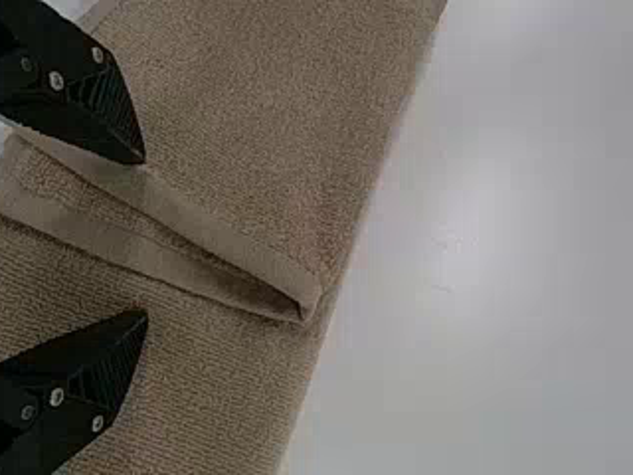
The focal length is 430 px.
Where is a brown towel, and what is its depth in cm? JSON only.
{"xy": [204, 236], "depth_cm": 19.9}
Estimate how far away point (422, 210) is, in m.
0.27
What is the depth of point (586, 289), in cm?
32.0
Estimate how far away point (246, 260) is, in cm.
20.3
